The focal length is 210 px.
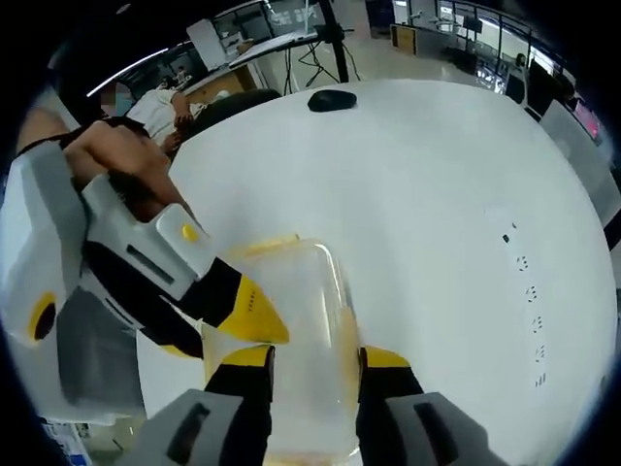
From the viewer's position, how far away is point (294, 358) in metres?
0.186

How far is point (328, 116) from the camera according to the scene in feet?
1.122

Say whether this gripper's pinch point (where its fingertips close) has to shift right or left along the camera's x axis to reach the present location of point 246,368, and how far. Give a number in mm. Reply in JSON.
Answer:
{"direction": "left", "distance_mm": 41}

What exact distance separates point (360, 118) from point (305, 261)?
11.41 inches

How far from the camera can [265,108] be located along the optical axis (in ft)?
1.373

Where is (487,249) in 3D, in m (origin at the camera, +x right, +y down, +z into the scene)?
(0.215, 0.003, 0.182)

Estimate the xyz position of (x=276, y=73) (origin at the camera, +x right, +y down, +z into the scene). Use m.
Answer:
(-0.327, -1.578, 1.325)

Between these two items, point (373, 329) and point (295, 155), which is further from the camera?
point (295, 155)

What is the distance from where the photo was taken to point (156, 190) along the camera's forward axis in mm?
72

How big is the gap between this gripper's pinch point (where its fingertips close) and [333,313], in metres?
0.072

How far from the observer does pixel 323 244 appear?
0.231 m

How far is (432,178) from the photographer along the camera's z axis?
0.238m

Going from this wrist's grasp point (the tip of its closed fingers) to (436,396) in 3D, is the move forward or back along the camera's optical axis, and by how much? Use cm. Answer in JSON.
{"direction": "back", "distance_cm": 7.7}

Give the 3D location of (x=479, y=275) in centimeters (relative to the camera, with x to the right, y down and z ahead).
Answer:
(19.2, 3.2, 17.5)

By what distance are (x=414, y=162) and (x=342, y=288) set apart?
21.1 cm

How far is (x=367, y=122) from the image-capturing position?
312 millimetres

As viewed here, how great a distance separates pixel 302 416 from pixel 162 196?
0.731ft

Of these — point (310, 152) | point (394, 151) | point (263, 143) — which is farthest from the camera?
point (263, 143)

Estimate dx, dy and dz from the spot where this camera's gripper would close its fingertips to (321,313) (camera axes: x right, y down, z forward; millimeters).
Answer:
(-2, 12, 73)

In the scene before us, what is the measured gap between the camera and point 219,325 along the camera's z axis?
78 millimetres

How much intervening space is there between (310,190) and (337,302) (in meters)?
0.150

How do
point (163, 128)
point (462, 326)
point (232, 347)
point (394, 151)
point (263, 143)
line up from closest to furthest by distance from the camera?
1. point (462, 326)
2. point (232, 347)
3. point (394, 151)
4. point (263, 143)
5. point (163, 128)

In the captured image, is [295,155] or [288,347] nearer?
[288,347]

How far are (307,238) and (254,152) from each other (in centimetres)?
21.3

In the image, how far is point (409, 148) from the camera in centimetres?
26.8

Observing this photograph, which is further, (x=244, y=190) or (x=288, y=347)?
(x=244, y=190)

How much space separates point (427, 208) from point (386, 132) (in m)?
0.164
